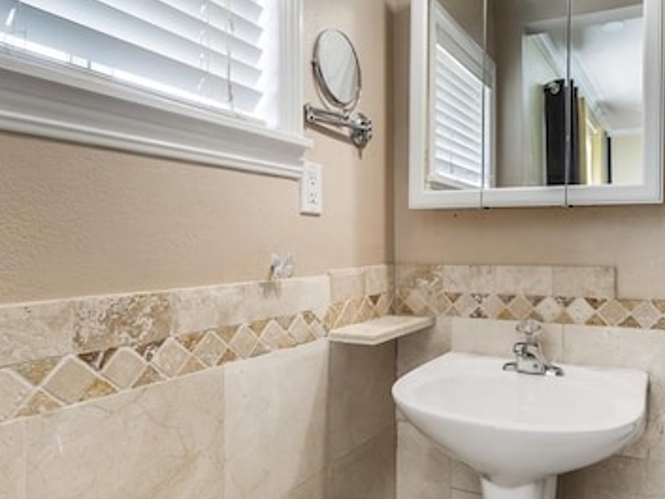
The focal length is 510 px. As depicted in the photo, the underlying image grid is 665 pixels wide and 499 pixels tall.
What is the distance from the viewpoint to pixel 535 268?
1301mm

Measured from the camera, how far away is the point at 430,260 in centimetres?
150

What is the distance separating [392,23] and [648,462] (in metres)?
1.43

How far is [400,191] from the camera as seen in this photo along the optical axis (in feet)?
5.13

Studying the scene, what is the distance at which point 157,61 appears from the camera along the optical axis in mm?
1004

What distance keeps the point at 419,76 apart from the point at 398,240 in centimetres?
49

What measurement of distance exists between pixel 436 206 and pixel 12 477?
104 cm

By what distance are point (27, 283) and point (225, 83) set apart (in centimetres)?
53

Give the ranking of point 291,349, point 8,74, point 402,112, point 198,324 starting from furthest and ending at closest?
point 402,112
point 291,349
point 198,324
point 8,74

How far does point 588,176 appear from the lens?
3.82ft

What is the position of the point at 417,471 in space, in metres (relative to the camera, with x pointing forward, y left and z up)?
(1.54, -0.27, -0.68)

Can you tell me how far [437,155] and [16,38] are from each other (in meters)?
0.95

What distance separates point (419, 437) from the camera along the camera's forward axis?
153 cm

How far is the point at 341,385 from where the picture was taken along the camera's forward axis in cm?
136

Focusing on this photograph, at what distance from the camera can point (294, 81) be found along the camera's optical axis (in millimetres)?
1207

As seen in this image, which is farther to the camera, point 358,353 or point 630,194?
point 358,353

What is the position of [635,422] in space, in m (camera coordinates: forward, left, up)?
(0.87, -0.58, -0.33)

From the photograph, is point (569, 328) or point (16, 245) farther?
point (569, 328)

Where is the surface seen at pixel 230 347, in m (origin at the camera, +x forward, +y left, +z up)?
(1.07, 0.19, -0.19)

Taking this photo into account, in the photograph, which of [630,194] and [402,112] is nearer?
[630,194]

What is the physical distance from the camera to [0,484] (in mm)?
783

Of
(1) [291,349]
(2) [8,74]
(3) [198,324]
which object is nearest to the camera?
(2) [8,74]

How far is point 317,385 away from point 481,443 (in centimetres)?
46
